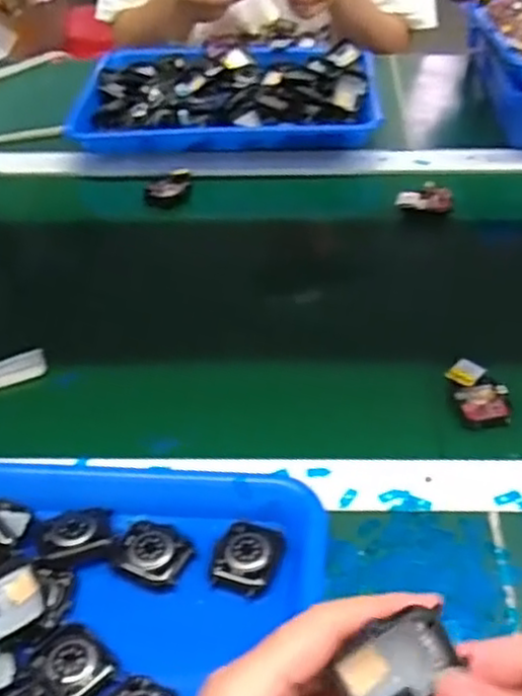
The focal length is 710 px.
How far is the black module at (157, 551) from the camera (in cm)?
41.9
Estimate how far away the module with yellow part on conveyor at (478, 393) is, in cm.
50.9
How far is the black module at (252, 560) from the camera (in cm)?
41.9
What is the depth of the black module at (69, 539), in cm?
42.5
